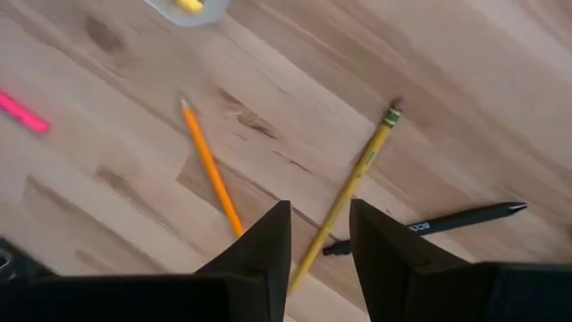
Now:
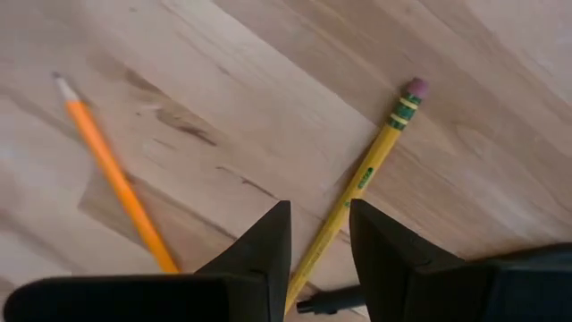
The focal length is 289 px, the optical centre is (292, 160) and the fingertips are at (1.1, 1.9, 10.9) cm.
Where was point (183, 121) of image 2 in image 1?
[254, 122]
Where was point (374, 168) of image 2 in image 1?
[375, 152]
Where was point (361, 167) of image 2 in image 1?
[367, 151]
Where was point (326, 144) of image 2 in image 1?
[344, 137]
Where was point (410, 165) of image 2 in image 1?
[397, 150]
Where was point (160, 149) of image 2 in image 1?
[237, 140]
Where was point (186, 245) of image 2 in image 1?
[247, 205]
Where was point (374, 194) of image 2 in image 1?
[375, 169]
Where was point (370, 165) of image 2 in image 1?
[372, 150]
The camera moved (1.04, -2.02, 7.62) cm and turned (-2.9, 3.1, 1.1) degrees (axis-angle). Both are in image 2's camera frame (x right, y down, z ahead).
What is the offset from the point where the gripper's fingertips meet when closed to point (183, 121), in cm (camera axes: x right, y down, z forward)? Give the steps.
Match in image 1: (254, 122)
Lens distortion: small
Corrected for the turn = (254, 122) rotated by (2.9, -3.1, -1.1) degrees = (237, 108)
Disparity in x = 237 - 183 = 54 px
Pixels from centre = 237 - 292 = -55 px
Depth = (focal length * move right - pixels from centre * move ahead) / disparity = (289 * 1.04 - (-55) * 7.62) / 54 = (300.56 - (-419.1)) / 54 = 719.66 / 54 = 13.3 cm
Right of the camera = (x - centre x) * depth / focal length = (183 - 292) * 13.3 / 289 = -5.0 cm
Down from the camera = (y - centre y) * depth / focal length = (121 - 160) * 13.3 / 289 = -1.8 cm
Offset = (right, down, depth) - fingertips = (-5.0, -1.8, 13.3) - (1.1, 1.9, 10.9) = (-6.1, -3.7, 2.4) cm
Between the fingers? no
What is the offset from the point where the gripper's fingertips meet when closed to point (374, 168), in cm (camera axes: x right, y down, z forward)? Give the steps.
Match in image 1: (375, 152)
Lens distortion: small
Corrected for the turn = (375, 152) rotated by (2.9, -3.1, -1.1) degrees = (358, 136)
Disparity in y = 136 - 168 = -32 px
Pixels from centre = 136 - 160 = -24 px
Depth = (focal length * move down - pixels from centre * move ahead) / disparity = (289 * (-2.02) - (-24) * 7.62) / (-32) = (-583.78 - (-182.88)) / (-32) = -400.9 / (-32) = 12.5 cm
Right of the camera = (x - centre x) * depth / focal length = (374 - 292) * 12.5 / 289 = 3.5 cm
Down from the camera = (y - centre y) * depth / focal length = (168 - 160) * 12.5 / 289 = 0.3 cm
Offset = (right, down, depth) - fingertips = (3.5, 0.3, 12.5) - (1.1, 1.9, 10.9) = (2.4, -1.6, 1.6) cm
Between the fingers? no
